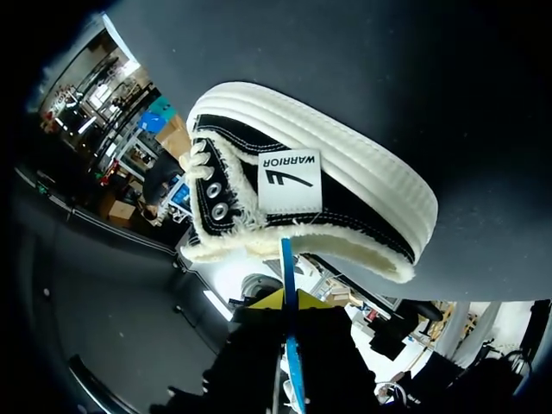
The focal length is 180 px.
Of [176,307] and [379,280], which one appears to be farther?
[176,307]

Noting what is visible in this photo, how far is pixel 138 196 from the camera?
2101mm

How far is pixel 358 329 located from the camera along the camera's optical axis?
8.816 feet

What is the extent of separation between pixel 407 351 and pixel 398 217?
3638 millimetres

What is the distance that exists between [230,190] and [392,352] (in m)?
2.822

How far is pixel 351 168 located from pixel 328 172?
0.042 ft

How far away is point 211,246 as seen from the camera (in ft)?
0.314

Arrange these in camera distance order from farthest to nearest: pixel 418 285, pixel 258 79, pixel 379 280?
pixel 379 280 > pixel 418 285 > pixel 258 79

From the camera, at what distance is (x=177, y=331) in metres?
2.527

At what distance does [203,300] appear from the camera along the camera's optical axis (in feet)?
11.064

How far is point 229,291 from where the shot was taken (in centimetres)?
346.1

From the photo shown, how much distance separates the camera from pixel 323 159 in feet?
0.301

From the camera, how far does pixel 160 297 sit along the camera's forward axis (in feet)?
9.236

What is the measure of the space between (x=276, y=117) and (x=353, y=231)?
82mm

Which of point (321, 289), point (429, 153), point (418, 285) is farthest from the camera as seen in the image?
point (321, 289)

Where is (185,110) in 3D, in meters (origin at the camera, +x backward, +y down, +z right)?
(-0.285, -0.230, -0.217)

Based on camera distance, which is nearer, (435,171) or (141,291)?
(435,171)

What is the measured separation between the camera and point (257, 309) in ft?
0.257

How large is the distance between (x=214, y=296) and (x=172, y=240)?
159.1cm

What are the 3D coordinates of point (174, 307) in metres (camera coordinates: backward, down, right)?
(-2.958, 1.848, -2.394)

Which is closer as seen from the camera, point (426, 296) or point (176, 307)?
point (426, 296)

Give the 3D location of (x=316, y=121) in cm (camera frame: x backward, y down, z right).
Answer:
(-9.8, -6.0, 1.8)

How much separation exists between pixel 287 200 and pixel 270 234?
20 millimetres
